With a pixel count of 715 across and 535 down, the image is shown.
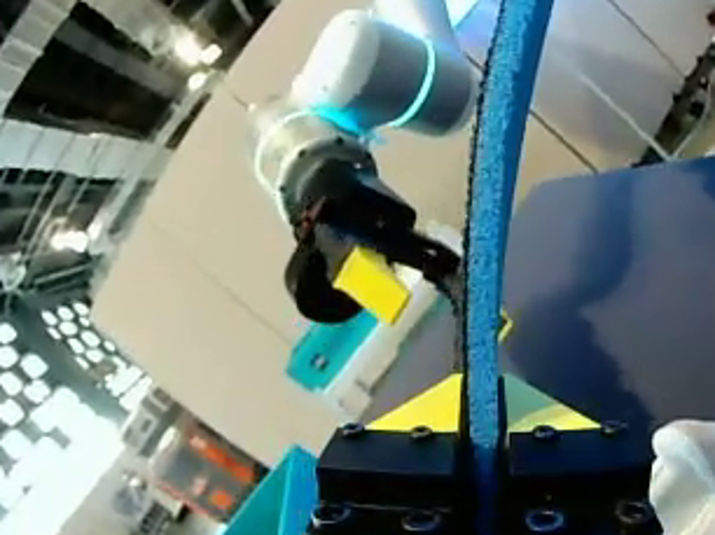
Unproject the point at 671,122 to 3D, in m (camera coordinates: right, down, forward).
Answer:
(1.584, -0.717, 2.067)

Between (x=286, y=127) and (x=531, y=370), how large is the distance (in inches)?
15.29

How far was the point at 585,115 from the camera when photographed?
2.042 meters

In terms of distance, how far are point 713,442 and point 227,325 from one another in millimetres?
2444

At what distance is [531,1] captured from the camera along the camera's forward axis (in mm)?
65

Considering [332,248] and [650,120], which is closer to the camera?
[332,248]

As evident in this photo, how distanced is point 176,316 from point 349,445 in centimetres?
258.2

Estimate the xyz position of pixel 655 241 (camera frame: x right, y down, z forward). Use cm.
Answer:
(32.7, -2.1, 47.7)

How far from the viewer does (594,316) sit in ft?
1.662

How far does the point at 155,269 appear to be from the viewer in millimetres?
2410

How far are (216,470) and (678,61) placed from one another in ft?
15.107

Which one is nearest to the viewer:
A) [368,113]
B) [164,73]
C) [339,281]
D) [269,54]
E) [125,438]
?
[339,281]

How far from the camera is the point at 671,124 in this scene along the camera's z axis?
2068mm

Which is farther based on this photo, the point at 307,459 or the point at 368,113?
the point at 307,459

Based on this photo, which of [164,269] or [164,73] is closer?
[164,269]

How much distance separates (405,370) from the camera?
3.201 feet

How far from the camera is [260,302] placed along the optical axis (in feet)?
7.877

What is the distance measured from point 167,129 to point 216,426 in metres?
5.345

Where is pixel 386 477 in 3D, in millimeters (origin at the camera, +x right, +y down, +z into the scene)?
(3, 35, 77)

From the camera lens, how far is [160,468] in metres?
3.981

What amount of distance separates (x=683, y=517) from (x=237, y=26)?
7.304 metres

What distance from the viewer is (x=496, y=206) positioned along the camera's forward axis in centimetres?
7.8

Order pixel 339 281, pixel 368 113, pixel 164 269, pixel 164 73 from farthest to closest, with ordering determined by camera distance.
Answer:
pixel 164 73, pixel 164 269, pixel 368 113, pixel 339 281
